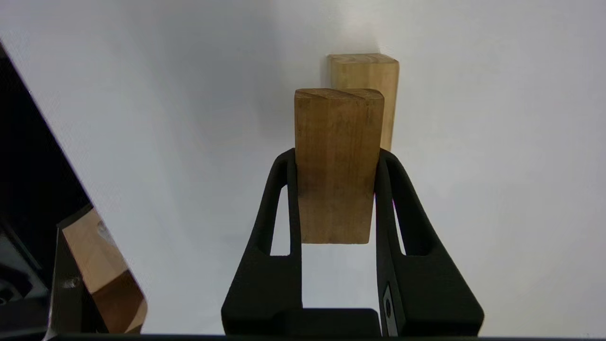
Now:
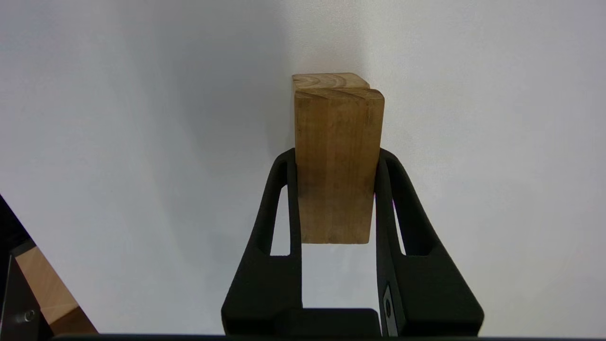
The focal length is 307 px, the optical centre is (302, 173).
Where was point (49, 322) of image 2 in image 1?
[91, 291]
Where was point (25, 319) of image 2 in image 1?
[73, 285]
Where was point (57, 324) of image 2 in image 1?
[97, 293]
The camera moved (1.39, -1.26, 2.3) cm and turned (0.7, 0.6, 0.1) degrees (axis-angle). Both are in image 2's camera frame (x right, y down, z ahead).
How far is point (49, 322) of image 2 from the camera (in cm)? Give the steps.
Match in image 1: (91, 291)
Lens distortion: small
Corrected for the turn = (91, 291) rotated by (-0.7, -0.6, -0.1) degrees = (85, 297)
Shift in x = 85 - 49 = 36 px
Pixels from centre = 85 - 302 = -217 px
Depth = (focal length · move right - pixels from centre · move ahead) / shift = (307 · 1.39 - (-217) · 2.3) / 36 = (426.73 - (-499.1)) / 36 = 925.83 / 36 = 25.7 cm
